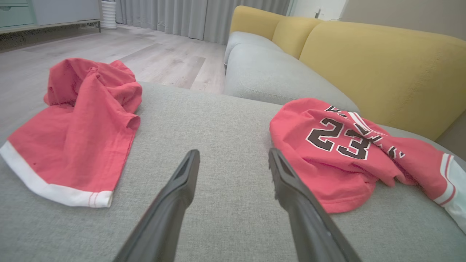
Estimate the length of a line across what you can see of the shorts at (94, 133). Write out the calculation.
Physical size ≈ 12.3 cm
Edge pixels: (38, 113), (130, 147)
Apparent size = sqrt((130 - 38)^2 + (147 - 113)^2) = 98 px
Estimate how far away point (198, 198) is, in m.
0.203
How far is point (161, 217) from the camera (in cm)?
6.5
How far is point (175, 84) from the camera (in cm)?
141.6
